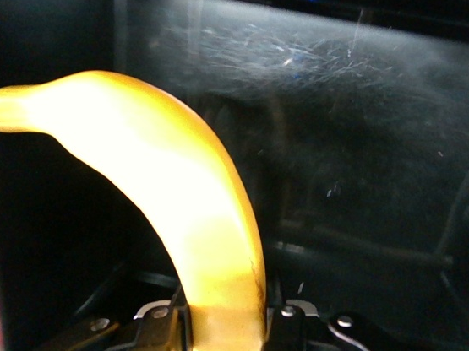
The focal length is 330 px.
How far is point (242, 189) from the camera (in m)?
0.112
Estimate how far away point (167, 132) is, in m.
0.099
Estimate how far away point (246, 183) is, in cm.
21.9
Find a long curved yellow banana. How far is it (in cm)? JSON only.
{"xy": [121, 125], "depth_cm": 9.7}
